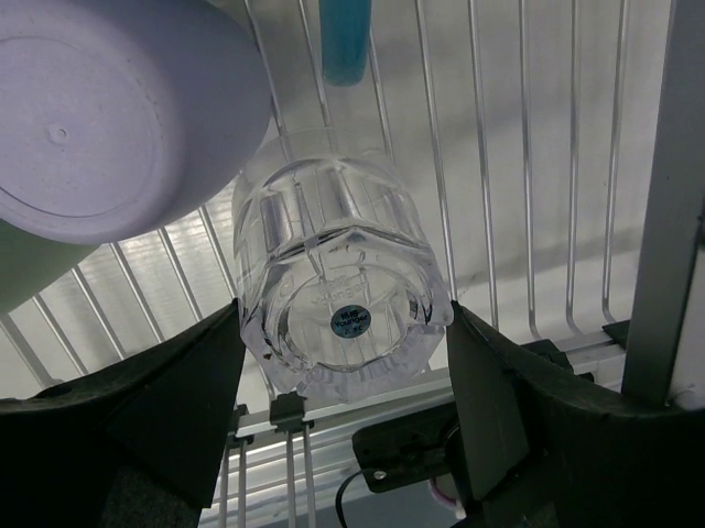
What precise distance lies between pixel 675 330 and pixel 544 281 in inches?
10.20

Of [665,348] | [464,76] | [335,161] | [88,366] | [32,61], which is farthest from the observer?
[88,366]

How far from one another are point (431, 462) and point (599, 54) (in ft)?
1.05

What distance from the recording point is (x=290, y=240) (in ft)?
0.41

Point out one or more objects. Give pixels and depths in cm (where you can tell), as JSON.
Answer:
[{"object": "clear glass tumbler", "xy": [331, 242]}, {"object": "lavender mug", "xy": [99, 110], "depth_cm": 8.9}]

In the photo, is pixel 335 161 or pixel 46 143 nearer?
pixel 46 143

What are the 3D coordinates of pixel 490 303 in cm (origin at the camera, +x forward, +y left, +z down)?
(30.8, -9.2, 2.9)

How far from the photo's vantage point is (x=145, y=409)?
8.1 cm

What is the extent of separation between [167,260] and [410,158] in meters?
0.16

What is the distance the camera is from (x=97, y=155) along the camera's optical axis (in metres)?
0.09

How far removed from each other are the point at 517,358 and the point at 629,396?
2.5cm

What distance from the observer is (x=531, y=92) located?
245 mm

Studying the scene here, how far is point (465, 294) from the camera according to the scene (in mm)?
303

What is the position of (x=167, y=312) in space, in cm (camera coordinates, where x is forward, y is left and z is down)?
(28.1, 12.6, 3.3)

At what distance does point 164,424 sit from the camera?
3.46 inches

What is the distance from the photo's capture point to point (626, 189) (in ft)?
0.92

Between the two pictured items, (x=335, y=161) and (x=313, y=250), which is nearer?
(x=313, y=250)

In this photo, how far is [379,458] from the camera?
35.3 centimetres
